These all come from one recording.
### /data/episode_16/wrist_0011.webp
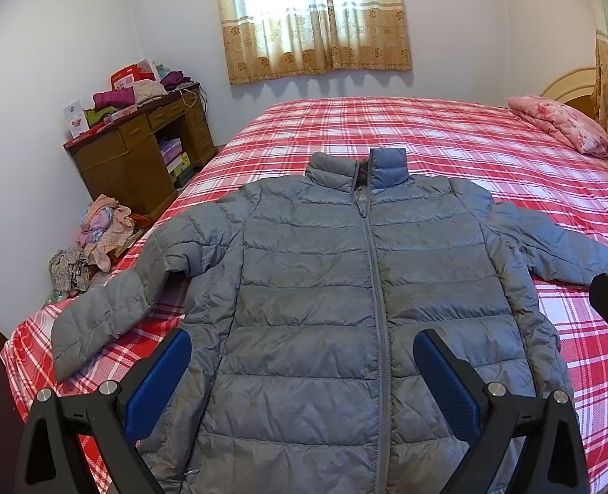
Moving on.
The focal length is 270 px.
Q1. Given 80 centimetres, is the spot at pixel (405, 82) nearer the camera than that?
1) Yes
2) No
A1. 2) No

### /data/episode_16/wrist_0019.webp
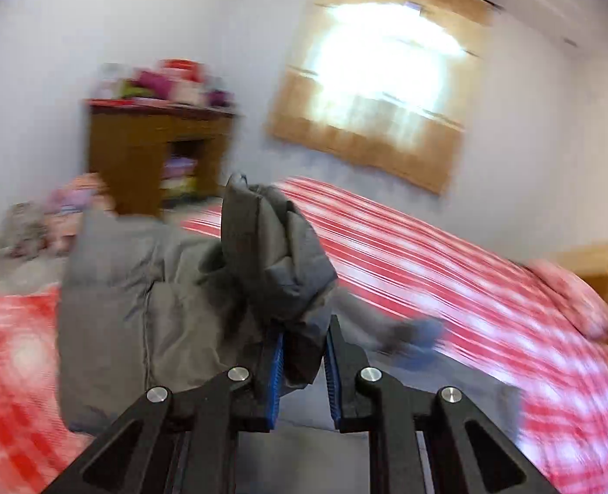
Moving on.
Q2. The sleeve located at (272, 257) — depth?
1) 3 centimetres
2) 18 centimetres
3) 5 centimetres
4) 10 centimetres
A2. 4) 10 centimetres

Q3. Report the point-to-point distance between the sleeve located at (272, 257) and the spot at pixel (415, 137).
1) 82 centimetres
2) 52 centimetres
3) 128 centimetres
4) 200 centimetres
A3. 4) 200 centimetres

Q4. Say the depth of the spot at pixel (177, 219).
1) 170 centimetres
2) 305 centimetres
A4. 1) 170 centimetres

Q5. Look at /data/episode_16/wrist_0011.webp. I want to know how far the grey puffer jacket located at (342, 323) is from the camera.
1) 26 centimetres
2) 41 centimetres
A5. 1) 26 centimetres

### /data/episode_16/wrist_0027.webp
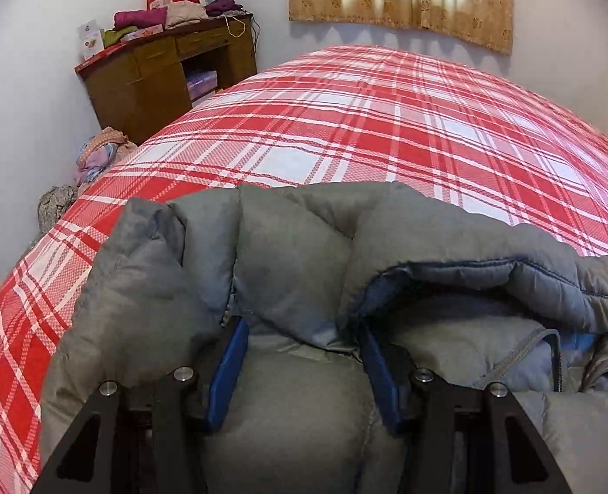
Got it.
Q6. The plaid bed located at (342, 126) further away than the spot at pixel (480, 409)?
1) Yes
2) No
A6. 1) Yes

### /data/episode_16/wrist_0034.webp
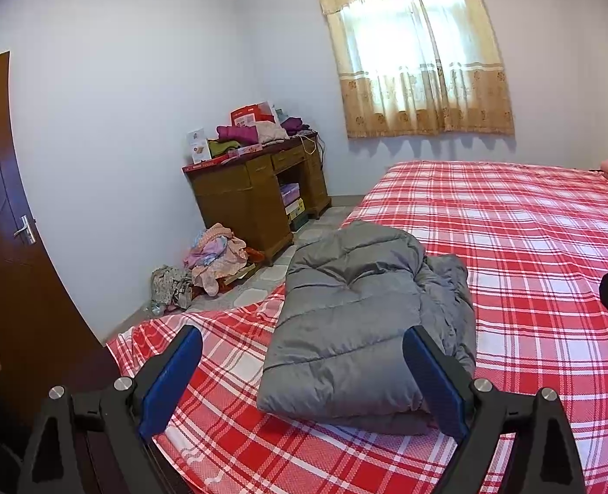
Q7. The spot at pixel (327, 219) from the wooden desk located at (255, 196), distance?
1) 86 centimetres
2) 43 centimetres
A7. 1) 86 centimetres

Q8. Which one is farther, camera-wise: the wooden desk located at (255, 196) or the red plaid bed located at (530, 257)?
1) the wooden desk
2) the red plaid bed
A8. 1) the wooden desk

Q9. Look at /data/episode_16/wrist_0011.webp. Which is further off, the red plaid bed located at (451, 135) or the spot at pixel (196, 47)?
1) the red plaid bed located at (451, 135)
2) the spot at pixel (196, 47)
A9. 2) the spot at pixel (196, 47)

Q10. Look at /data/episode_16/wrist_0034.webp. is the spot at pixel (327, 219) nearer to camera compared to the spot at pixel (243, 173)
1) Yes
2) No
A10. 2) No

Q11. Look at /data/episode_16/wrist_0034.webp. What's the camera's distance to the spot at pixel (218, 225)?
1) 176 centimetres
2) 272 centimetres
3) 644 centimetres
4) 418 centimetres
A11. 1) 176 centimetres

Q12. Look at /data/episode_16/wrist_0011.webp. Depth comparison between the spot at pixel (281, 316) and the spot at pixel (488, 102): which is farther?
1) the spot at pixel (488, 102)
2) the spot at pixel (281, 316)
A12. 1) the spot at pixel (488, 102)

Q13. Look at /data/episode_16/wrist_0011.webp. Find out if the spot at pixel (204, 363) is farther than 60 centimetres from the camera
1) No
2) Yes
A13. 1) No

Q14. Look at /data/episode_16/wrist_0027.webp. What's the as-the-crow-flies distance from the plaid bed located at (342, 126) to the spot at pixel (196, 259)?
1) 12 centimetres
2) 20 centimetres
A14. 2) 20 centimetres

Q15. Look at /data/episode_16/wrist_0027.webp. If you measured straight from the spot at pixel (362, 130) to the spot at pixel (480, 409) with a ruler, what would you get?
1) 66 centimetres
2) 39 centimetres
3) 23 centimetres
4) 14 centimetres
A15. 3) 23 centimetres

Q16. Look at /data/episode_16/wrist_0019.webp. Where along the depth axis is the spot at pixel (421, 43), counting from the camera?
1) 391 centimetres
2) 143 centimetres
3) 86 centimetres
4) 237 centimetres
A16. 2) 143 centimetres

